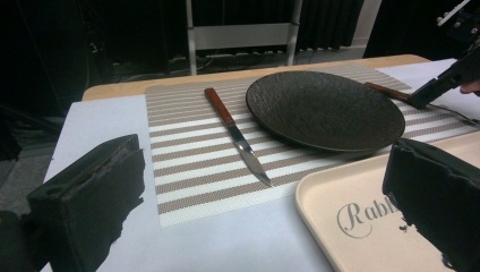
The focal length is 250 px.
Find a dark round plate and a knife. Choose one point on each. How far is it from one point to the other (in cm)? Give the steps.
Dark round plate: at (318, 109), depth ≈ 35.1 cm
Knife: at (242, 145), depth ≈ 28.8 cm
Offset in the image plane ≈ 12.0 cm
Depth offset = 35.1 − 28.8 = 6.3 cm
Distance = √(offset in the image plane² + depth offset²) = √(12.0² + 6.3²) = 13.6 cm
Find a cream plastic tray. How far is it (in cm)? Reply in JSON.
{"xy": [352, 218], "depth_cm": 21.5}
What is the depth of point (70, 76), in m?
1.20
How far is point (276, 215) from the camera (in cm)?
21.8
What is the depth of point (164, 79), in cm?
47.4
